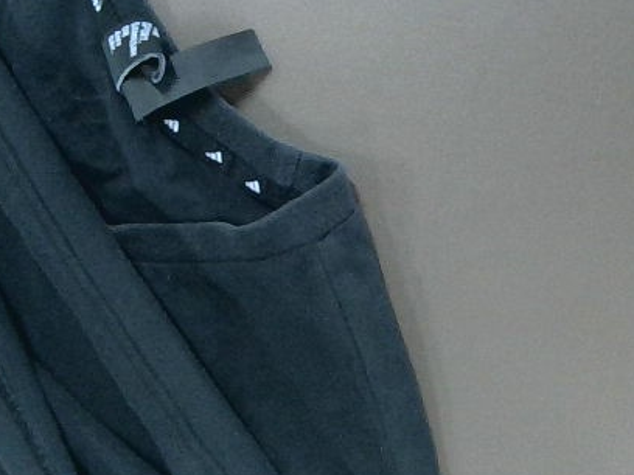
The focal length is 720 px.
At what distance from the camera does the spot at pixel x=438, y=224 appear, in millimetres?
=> 252 millimetres
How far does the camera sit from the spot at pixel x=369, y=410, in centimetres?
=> 25.8 centimetres
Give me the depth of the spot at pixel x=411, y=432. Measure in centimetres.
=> 25.5 centimetres
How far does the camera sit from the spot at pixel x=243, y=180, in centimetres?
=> 26.3 centimetres
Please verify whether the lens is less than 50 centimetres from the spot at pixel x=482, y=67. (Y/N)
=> Y
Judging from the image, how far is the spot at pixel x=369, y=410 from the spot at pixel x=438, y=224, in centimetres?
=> 7.0 centimetres
